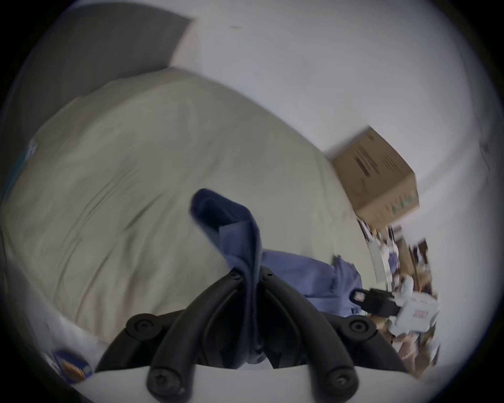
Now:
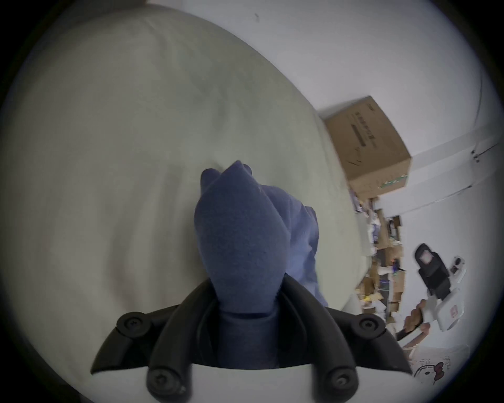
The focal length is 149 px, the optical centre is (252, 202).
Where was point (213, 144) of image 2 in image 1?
[204, 177]
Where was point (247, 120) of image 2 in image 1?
[233, 163]
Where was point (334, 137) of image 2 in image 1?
[341, 173]
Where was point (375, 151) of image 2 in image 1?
[379, 177]
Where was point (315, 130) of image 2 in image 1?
[312, 168]
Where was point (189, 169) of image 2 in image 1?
[187, 188]
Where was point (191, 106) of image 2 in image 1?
[194, 156]
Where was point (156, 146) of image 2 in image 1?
[171, 175]
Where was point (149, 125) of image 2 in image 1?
[169, 165]
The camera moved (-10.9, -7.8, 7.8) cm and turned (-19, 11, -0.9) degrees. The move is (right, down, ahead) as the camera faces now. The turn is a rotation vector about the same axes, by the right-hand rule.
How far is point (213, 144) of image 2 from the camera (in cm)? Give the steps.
Match in image 1: (204, 177)
Lens distortion: small
Without the rotation = (204, 177) rotated by (19, -11, 0.9) degrees = (162, 114)
Disparity in x = 162 - 213 = -51 px
Pixels from centre = 162 - 252 = -90 px
Depth = (focal length * move right - pixels from centre * move ahead) / disparity = (149 * (-10.9) - (-90) * 7.8) / (-51) = (-1624.1 - (-702)) / (-51) = -922.1 / (-51) = 18.1 cm
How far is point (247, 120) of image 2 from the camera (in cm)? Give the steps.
Match in image 1: (233, 163)
Lens distortion: too large to triangulate
Depth ≈ 24.2 cm
